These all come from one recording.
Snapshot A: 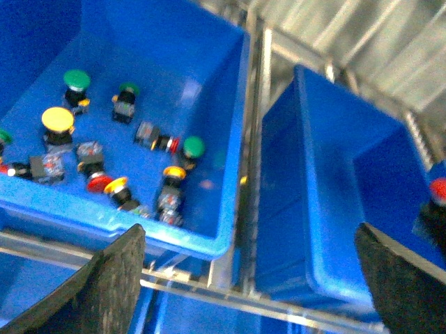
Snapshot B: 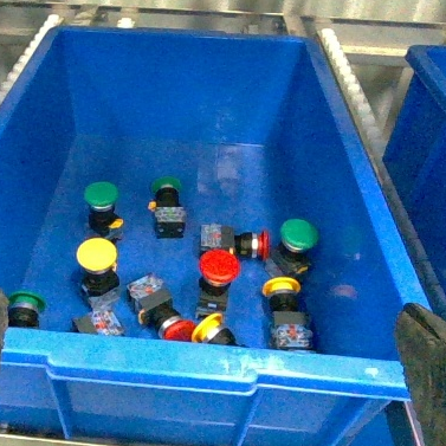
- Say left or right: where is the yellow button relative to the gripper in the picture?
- Left.
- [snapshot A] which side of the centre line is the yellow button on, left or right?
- Left.
